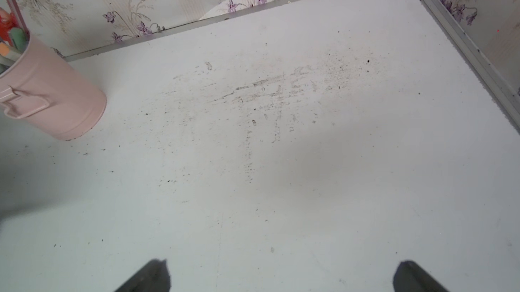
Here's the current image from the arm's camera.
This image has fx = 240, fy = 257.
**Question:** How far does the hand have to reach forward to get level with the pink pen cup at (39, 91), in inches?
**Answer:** around 8.7 inches

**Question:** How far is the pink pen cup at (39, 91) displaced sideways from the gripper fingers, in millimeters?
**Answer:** left: 293 millimeters

